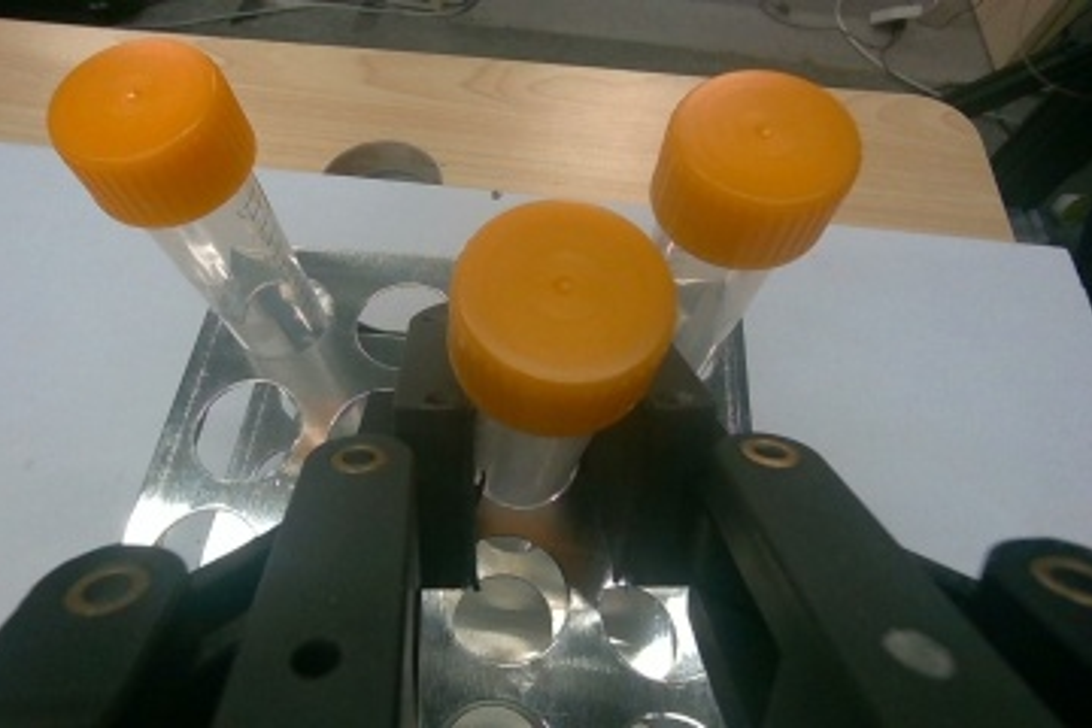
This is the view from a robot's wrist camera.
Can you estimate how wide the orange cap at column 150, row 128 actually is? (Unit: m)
Somewhere near 0.019 m.
